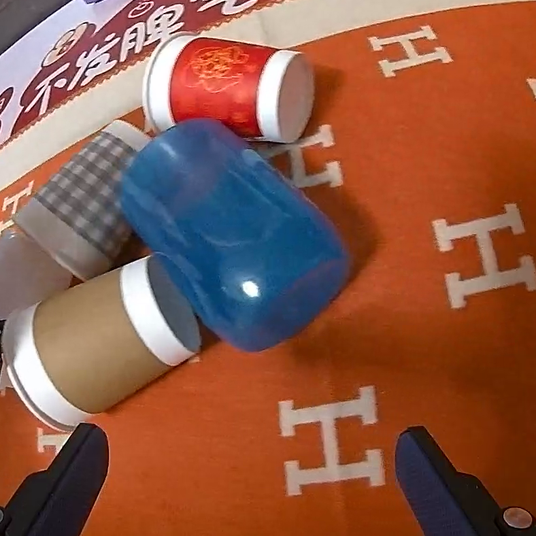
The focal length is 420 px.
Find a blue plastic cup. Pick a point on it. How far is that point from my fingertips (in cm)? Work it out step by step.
Where the fingertips would meet: pixel (253, 439), depth ~ 12.9 cm
Blue plastic cup: pixel (256, 258), depth ~ 16.0 cm
Forward = object depth - fingertip depth = 16.0 - 12.9 = 3.1 cm
Right of the fingertips ~ 0.2 cm
Down from the fingertips ~ -6.2 cm
Total distance = sqrt(forward**2 + right**2 + down**2) = sqrt(3.1**2 + 0.2**2 + (-6.2)**2) = 6.9 cm
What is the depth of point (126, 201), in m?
0.194
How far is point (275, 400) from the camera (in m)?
0.199
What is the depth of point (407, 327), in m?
0.182
